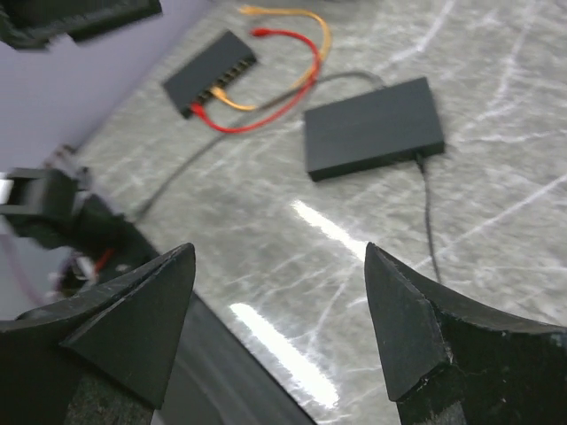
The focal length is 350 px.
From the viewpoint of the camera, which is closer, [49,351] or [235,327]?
[49,351]

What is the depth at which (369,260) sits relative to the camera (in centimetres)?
14.0

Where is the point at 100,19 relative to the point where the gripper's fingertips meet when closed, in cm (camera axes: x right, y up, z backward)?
(-11.7, 14.3, -7.4)

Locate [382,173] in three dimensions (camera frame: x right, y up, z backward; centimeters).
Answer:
(10.8, 4.3, -41.0)

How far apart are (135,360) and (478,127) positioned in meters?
0.41

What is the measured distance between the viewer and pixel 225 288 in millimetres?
423

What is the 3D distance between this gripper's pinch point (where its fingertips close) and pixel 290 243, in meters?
0.27

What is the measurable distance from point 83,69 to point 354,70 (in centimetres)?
51.8

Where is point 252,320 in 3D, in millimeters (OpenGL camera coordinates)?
(-43, -124, -392)

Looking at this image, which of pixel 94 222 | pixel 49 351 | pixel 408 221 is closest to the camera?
pixel 49 351

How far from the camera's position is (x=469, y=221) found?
0.35m

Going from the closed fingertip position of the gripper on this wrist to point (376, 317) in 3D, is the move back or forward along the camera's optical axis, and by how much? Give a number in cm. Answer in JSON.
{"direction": "back", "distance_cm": 2.1}

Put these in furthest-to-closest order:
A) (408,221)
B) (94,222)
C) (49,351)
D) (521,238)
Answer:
(94,222) → (408,221) → (521,238) → (49,351)

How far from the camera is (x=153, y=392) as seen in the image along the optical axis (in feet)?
0.35

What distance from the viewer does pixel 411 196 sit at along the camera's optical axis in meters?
0.39

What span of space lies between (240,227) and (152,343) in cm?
34.9

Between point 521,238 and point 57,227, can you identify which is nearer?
point 521,238

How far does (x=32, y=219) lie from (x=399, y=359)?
1.482 feet

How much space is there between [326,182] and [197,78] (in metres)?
0.32

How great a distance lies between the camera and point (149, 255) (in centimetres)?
48.7

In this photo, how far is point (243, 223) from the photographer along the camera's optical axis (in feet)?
1.49

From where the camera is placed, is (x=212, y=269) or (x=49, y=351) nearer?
(x=49, y=351)

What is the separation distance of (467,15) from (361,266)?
374 millimetres

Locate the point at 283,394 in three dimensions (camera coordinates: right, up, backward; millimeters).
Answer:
(-7, -183, -346)

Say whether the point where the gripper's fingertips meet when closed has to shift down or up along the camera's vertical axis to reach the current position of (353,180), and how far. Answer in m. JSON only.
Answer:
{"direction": "up", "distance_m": 0.055}

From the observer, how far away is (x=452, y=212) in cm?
36.1

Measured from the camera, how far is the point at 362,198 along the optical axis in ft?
1.33
